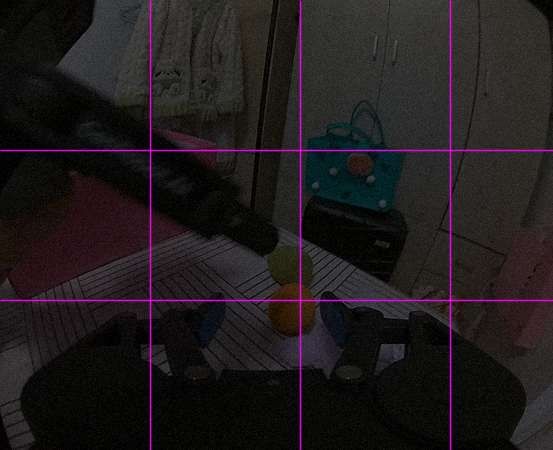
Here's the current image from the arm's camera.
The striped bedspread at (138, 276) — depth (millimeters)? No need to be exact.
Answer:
242
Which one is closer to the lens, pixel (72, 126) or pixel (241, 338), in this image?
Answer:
pixel (72, 126)
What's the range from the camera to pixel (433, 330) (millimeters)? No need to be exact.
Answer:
72
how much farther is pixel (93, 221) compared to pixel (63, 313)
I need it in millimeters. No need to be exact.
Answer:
38
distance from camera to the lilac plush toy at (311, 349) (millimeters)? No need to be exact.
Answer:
169
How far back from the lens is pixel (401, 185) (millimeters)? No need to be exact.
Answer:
853
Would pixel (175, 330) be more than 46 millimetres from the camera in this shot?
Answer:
Yes
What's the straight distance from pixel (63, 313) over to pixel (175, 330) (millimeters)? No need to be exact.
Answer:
197
